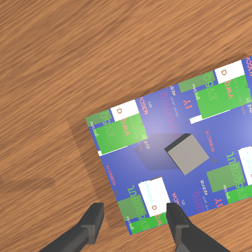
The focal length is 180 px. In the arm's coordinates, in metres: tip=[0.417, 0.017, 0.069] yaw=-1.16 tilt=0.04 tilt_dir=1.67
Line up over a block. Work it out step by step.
Block: at (186, 153)
Going straight down, the gripper lands at: (138, 178)
Error right in the image ≈ 0.049 m
Error up in the image ≈ 0.035 m
Image right, in the arm's axes = (cos(yaw), sin(yaw)) = (cos(-1.16), sin(-1.16)) = (0.399, -0.917)
Image up, in the arm's axes = (-sin(yaw), cos(yaw)) = (0.917, 0.399)
Move = error right · image right + error up · image up = 0.049 · (0.399, -0.917) + 0.035 · (0.917, 0.399) = (0.052, -0.031) m
Goal = tip + move = (0.417, 0.017) + (0.052, -0.031) = (0.469, -0.014) m
Length of the move = √(0.052² + (-0.031)²) = 0.061 m
Lined up already (within 0.02 m)? 0.061 ≥ 0.02, so no
